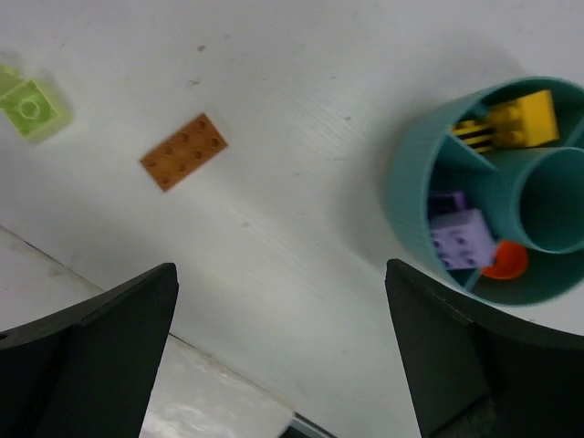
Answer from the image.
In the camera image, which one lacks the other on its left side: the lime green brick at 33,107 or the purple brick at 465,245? the lime green brick
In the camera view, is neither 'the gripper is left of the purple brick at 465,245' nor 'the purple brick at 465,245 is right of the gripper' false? yes
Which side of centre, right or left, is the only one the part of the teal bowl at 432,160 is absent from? left
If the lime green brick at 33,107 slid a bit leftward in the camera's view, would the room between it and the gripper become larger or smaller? larger
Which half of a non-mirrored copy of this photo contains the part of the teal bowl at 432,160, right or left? right
